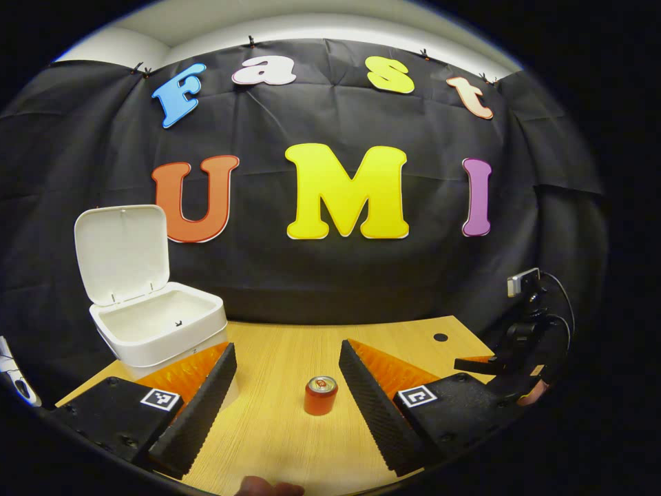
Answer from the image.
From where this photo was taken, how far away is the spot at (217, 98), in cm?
The camera is 52.3 centimetres from the spot at (217, 98).
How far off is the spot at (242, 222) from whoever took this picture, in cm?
58.8 centimetres from the camera.
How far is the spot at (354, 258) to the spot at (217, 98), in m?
That's roughly 0.779 metres.
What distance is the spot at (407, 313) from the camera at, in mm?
It's 708 millimetres away.
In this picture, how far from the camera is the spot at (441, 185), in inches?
Estimated at 23.6 inches.
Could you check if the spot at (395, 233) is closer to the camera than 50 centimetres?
No.
